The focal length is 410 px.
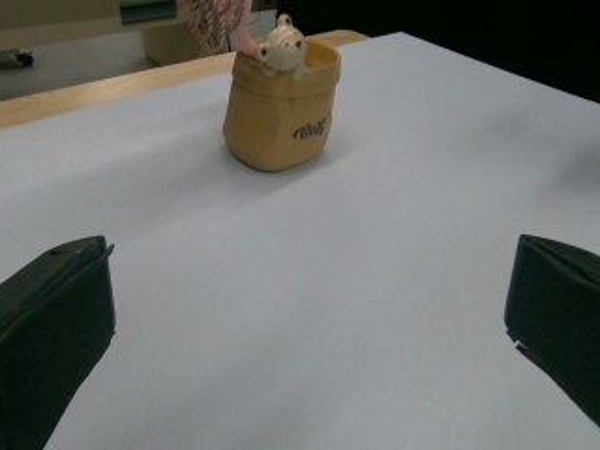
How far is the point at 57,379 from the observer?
0.07 metres

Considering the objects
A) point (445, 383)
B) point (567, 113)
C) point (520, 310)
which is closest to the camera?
point (520, 310)

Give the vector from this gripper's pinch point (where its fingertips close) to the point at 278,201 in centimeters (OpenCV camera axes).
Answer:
(-1.5, -2.4, 17.2)

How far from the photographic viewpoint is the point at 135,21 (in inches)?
52.86

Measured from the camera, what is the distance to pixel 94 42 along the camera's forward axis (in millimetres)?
2017

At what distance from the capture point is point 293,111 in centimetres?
27.9

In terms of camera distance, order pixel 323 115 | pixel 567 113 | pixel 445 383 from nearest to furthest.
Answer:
pixel 445 383, pixel 323 115, pixel 567 113

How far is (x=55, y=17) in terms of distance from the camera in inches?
46.03

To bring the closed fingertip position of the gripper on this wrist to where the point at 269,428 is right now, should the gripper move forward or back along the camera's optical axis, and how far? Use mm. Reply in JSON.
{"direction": "forward", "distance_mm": 55}

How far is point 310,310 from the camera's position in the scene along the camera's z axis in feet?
0.72

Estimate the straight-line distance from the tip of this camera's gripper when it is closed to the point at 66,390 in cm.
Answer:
6.5

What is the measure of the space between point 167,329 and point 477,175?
10.81 inches

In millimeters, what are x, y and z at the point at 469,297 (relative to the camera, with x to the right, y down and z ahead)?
(97, 42, 243)

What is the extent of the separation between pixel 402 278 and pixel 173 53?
1837mm

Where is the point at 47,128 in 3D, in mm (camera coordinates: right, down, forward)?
(-207, -79, 316)

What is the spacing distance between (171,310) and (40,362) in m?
0.15

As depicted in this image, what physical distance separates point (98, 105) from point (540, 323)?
1.238ft

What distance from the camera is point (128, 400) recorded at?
168mm

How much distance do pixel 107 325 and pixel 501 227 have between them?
0.923 feet

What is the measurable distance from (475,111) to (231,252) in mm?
330

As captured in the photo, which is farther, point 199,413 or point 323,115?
point 323,115

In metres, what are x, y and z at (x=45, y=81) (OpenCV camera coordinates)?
(-1.081, -0.611, 1.634)

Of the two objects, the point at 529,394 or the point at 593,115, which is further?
the point at 593,115

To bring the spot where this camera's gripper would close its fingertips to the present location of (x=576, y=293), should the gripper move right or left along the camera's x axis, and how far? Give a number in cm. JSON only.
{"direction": "right", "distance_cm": 5.0}

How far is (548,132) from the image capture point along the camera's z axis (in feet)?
1.39

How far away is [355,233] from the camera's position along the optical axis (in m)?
0.27

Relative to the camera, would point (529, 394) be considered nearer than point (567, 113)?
Yes
